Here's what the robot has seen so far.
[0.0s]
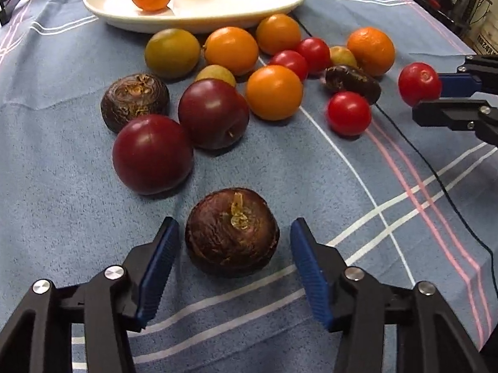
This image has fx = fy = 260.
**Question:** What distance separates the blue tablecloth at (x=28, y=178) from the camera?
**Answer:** Maybe 12.4 centimetres.

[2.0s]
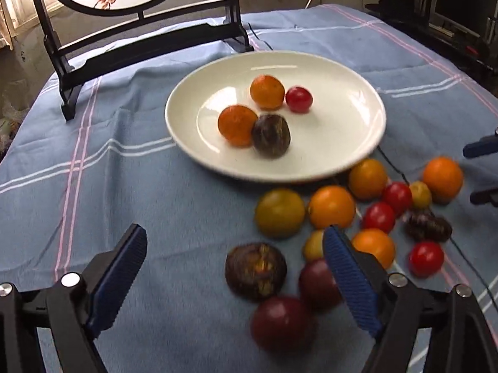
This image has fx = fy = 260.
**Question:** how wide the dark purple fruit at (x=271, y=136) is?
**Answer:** I'd estimate 3.8 centimetres.

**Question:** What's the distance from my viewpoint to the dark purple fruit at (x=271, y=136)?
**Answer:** I'd say 23.8 centimetres.

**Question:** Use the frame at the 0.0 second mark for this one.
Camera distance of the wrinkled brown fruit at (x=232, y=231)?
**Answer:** Looks like 10.0 centimetres.

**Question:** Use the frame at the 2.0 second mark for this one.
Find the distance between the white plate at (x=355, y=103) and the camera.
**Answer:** About 29.7 centimetres.

